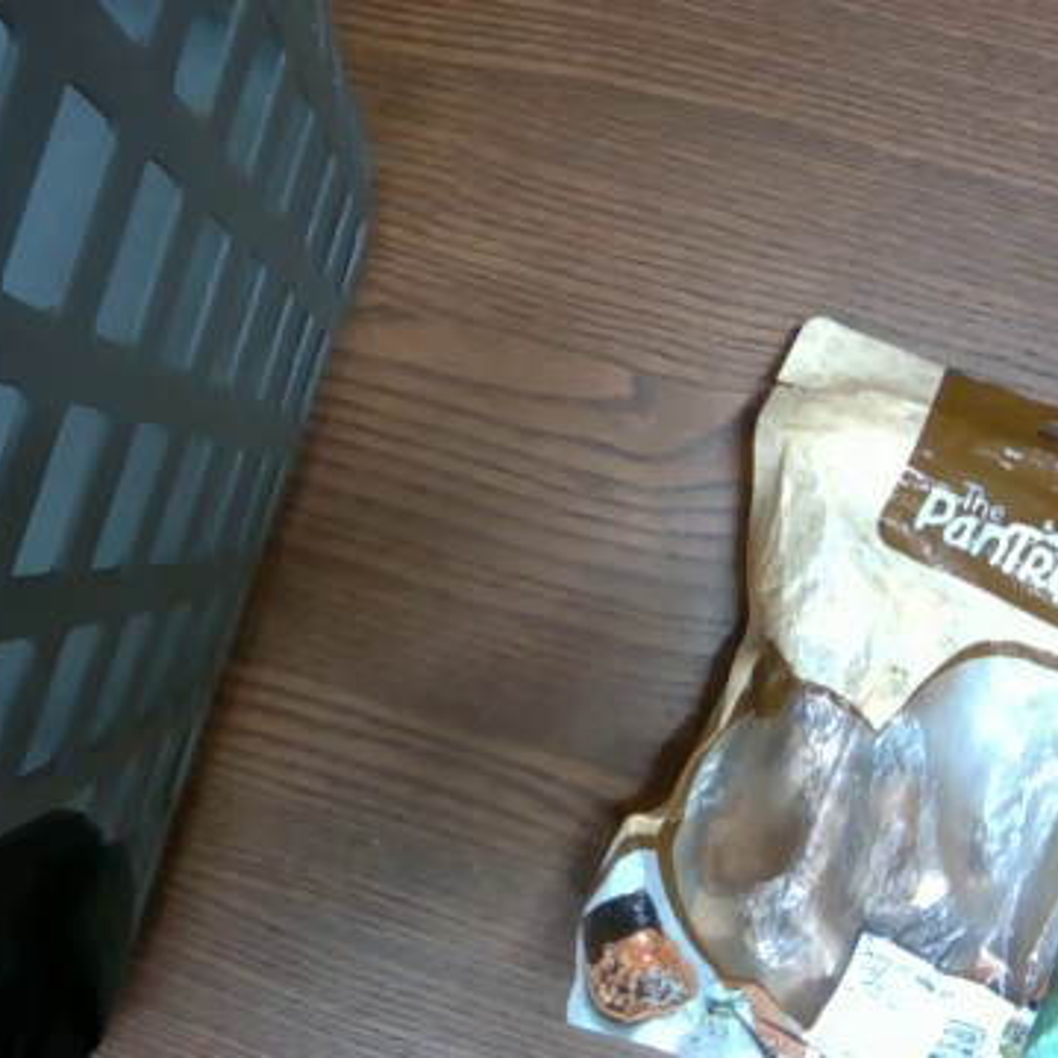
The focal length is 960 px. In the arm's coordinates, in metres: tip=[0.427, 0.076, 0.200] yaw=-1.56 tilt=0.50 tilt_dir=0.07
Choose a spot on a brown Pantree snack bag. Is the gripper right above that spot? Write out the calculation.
Brown Pantree snack bag: at (1041, 577)
Spot straight below the gripper: (587, 669)
Gap right in the picture ~ 0.125 m
Gap up in the picture ~ 0.030 m
Picture right, in the arm's axes = (cos(yaw), sin(yaw)) = (cos(-1.56), sin(-1.56)) = (0.011, -1.000)
Picture up, in the arm's axes = (-sin(yaw), cos(yaw)) = (1.000, 0.011)
Move = gap right * picture right + gap up * picture up = 0.125 * (0.011, -1.000) + 0.030 * (1.000, 0.011) = (0.031, -0.125) m
New position = tip + move = (0.427, 0.076) + (0.031, -0.125) = (0.458, -0.049) m
Distance to move = sqrt(0.031**2 + (-0.125)**2) = 0.129 m
Lined up (within 0.02 m)? 0.129 >= 0.02, so no
